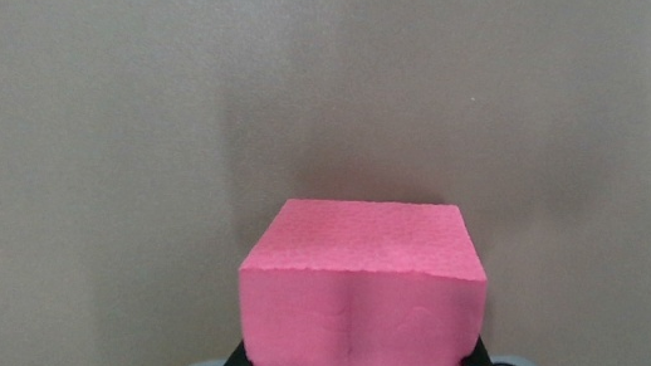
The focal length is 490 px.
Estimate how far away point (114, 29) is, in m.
0.16
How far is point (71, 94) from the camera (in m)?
0.16
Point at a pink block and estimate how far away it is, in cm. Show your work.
Position in the image: (362, 293)
Edges: (243, 325), (480, 325)
Size in the image = 480 - 243 = 237 px
Real size ≈ 5.7 cm
Distance from the camera = focal length · real size / size in the image = 490 · 5.7 / 237 = 11.8 cm
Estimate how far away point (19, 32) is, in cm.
15.7
